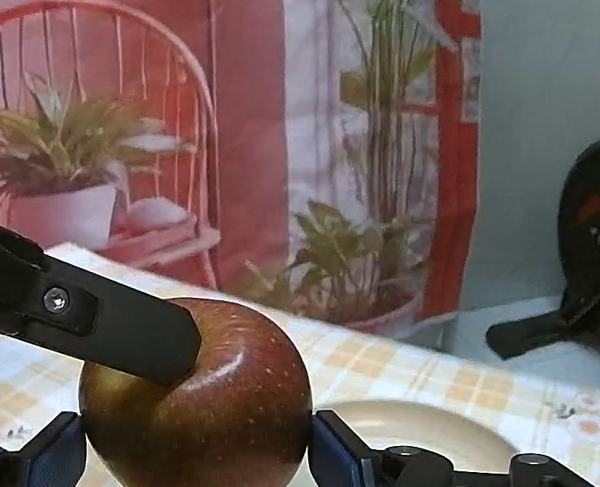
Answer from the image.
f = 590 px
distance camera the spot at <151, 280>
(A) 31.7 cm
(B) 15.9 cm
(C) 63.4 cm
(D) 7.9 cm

(C)

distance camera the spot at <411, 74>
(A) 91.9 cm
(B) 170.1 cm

(A)

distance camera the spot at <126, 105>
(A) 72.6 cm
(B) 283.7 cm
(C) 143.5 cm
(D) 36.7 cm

(A)

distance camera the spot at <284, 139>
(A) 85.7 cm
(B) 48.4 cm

(A)

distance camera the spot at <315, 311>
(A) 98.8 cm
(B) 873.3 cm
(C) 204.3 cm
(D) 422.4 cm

(A)

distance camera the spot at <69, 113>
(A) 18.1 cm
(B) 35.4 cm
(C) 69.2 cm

(C)

